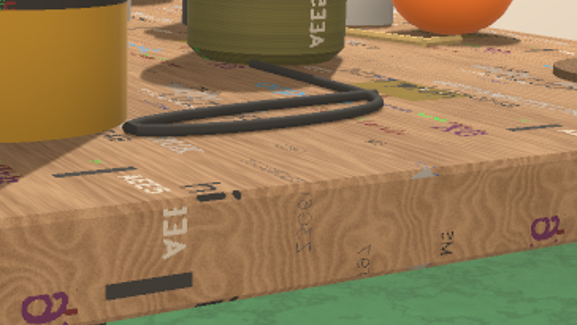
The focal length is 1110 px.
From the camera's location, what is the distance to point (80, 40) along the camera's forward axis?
340mm

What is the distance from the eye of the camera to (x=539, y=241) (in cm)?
34.8

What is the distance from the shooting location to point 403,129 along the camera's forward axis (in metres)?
0.376

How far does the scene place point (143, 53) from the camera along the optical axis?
54.5cm

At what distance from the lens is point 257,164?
318mm
